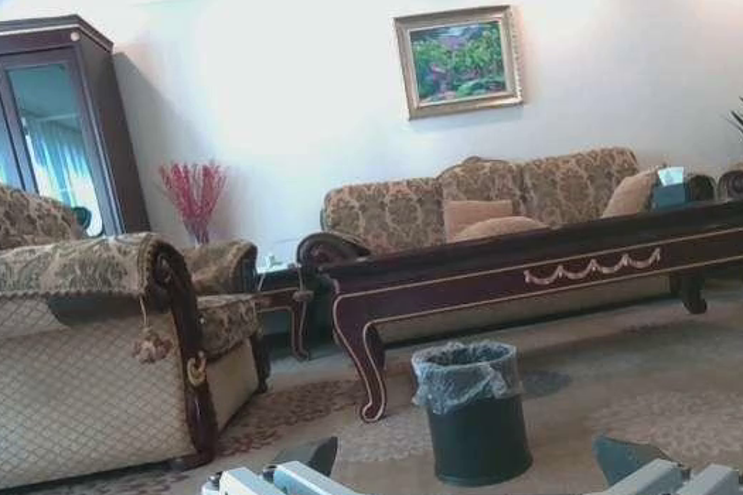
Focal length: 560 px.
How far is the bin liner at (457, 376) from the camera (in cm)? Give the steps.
Real size ~ 21.7 cm
Endpoints: (418, 383), (517, 366)
Size in the image = sqrt((517 - 418)**2 + (383 - 366)**2) = 100 px
Depth = focal length * real size / size in the image = 560 * 21.7 / 100 = 121.5 cm
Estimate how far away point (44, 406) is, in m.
1.50
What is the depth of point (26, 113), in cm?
321.4
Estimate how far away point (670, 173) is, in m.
2.20
